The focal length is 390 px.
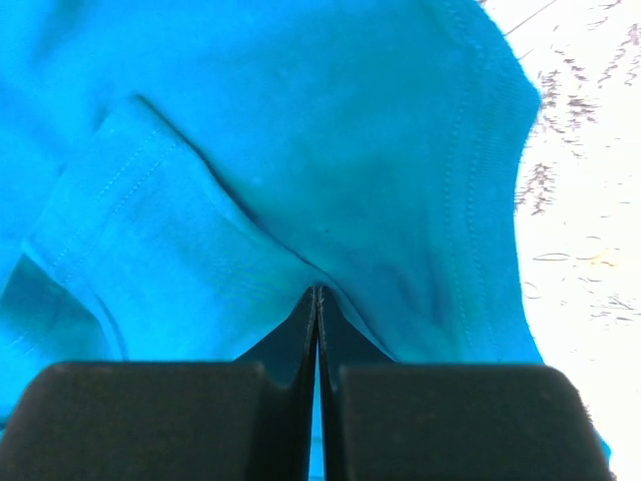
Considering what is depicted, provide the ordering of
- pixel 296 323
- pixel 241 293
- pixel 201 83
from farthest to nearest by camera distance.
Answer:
pixel 241 293
pixel 201 83
pixel 296 323

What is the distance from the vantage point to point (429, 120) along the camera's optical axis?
0.119m

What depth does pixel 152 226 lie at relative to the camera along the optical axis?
0.495ft

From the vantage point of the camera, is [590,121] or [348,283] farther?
[348,283]

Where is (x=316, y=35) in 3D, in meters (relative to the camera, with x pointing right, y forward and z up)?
(-0.001, 0.115, 0.062)

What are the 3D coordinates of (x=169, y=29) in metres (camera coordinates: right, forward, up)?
(-0.047, 0.122, 0.068)

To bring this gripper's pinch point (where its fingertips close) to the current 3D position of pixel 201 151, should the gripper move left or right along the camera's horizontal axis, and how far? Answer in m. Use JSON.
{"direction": "left", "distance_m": 0.040}

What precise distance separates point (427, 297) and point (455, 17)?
0.088m

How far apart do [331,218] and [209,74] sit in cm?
6.1

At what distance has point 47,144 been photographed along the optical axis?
147 millimetres

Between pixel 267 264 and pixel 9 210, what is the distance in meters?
0.111

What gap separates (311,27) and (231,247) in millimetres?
79

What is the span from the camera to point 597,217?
124 mm

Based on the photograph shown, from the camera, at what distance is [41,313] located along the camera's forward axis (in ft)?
0.584

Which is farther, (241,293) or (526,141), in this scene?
(241,293)

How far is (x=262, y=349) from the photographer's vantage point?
8.8cm

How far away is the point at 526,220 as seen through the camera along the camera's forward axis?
0.419ft

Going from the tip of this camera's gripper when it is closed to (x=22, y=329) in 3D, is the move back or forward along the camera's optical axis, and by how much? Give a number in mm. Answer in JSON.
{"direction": "forward", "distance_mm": 30}

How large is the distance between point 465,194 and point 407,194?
0.059 feet

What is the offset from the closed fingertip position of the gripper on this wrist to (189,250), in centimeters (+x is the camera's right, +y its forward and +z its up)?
(-5.0, 0.3, 1.7)

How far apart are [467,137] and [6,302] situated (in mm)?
203

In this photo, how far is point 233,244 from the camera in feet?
0.486

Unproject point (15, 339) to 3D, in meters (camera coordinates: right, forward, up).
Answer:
(-0.141, 0.180, -0.043)

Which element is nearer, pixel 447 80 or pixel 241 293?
pixel 447 80

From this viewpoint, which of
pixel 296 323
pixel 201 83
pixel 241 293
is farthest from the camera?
pixel 241 293

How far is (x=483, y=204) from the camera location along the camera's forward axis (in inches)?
4.93

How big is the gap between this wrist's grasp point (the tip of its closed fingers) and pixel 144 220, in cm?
7.2
